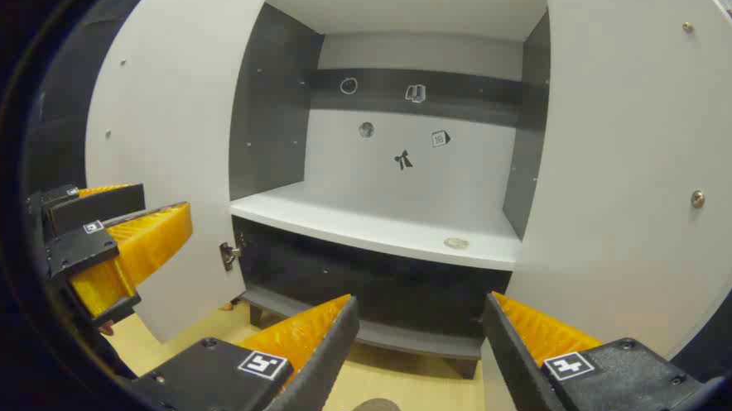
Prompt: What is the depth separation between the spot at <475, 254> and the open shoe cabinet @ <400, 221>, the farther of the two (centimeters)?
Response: Roughly 11.0 cm.

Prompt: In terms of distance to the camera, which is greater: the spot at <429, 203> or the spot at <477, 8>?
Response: The spot at <429, 203>.

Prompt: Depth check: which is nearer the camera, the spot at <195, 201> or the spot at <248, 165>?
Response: The spot at <195, 201>.

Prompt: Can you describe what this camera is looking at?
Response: A cabinet with white doors stands wide open, showing a white shelf with a dark space beneath it. A few small decorations or stickers are on the back wall inside. Black and orange gripper fingers reach in from the left and the bottom of the view.

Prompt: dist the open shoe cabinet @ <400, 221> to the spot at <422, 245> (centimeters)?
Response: Roughly 9.0 cm.

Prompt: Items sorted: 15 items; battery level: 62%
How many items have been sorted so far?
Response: So far, 15 items have been sorted.

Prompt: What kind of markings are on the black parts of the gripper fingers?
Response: They have square black-and-white printed tags on them.

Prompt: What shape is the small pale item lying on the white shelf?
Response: Roundish and flat, like an oval

